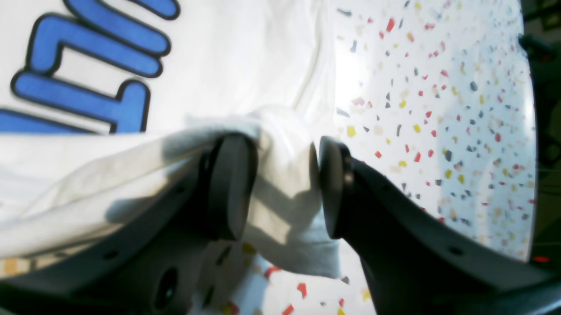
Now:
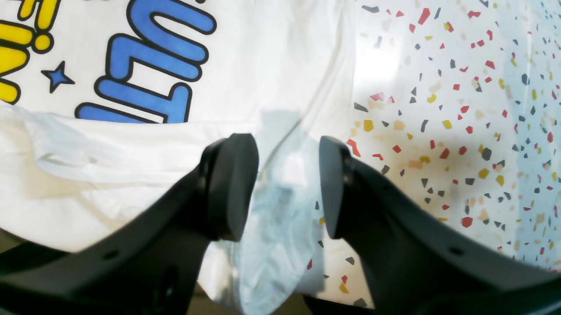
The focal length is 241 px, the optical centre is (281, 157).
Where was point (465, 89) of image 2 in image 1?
[427, 96]
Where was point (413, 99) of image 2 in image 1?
[387, 105]
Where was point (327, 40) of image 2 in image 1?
[306, 40]
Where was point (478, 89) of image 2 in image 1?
[437, 96]
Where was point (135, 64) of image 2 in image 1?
[66, 50]
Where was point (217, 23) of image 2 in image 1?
[181, 8]
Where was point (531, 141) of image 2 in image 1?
[481, 142]
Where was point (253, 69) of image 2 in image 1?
[227, 67]
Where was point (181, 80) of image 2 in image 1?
[135, 75]
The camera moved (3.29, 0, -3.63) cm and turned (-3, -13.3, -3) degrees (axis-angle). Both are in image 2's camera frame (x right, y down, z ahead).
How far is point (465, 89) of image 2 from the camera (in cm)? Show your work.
In image 1: (427, 96)
Lens distortion: small
Corrected for the turn = (427, 96) rotated by (3, 13.3, 3) degrees = (526, 80)
Disparity in x = 526 - 465 = 61 px
Pixels from centre = 526 - 281 = 245 px
Depth = (focal length * move right - pixels from centre * move ahead) / disparity = (241 * 3.29 - 245 * (-3.63)) / 61 = (792.89 - (-889.35)) / 61 = 1682.24 / 61 = 27.6 cm
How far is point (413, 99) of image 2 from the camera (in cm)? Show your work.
In image 1: (387, 105)
Lens distortion: small
Corrected for the turn = (387, 105) rotated by (3, 13.3, 3) degrees = (469, 91)
Disparity in x = 469 - 413 = 56 px
Pixels from centre = 469 - 281 = 188 px
Depth = (focal length * move right - pixels from centre * move ahead) / disparity = (241 * 3.29 - 188 * (-3.63)) / 56 = (792.89 - (-682.44)) / 56 = 1475.33 / 56 = 26.3 cm
